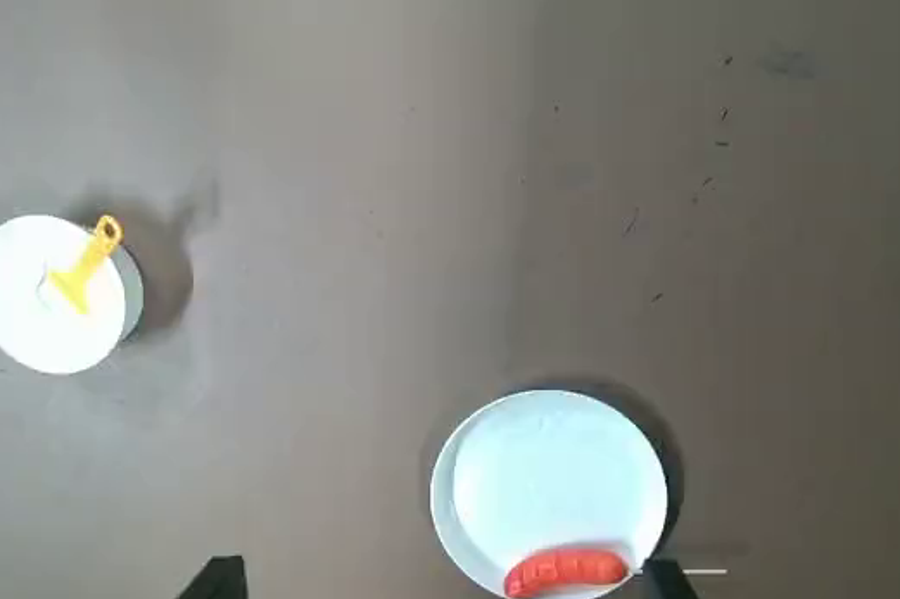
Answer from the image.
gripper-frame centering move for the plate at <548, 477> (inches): right 2.2, down 4.1
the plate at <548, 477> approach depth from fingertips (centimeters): 36.6
